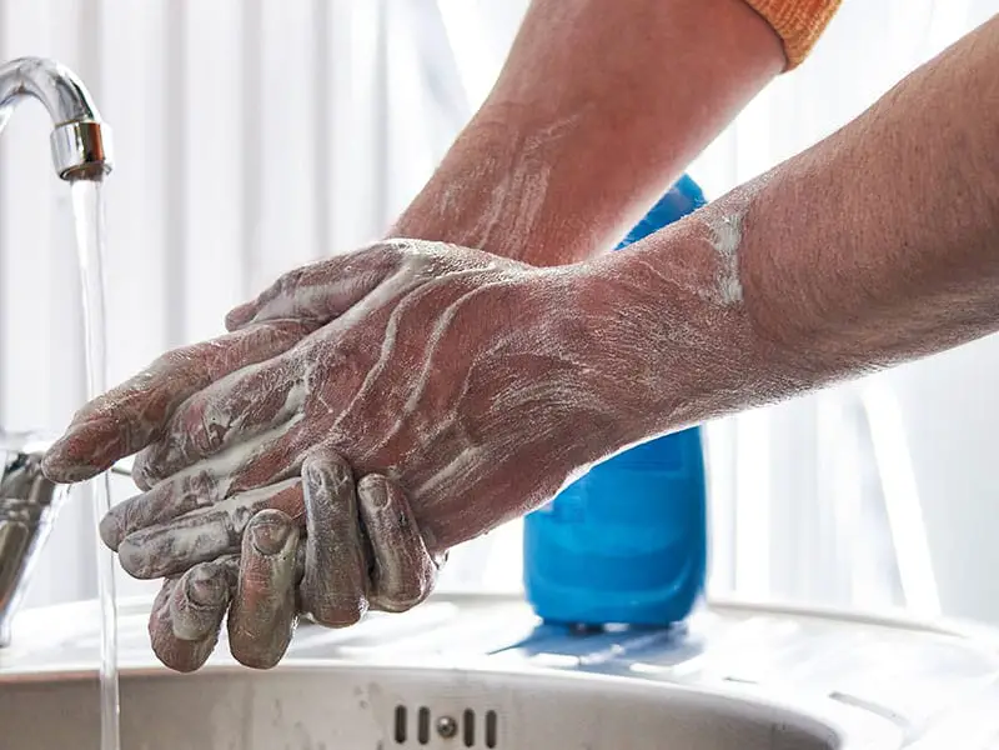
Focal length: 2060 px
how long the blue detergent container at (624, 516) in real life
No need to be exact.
Approximately 190 mm.

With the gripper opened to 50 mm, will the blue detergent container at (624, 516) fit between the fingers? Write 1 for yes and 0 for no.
0

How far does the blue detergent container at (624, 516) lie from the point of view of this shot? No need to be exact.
Approximately 870 mm.

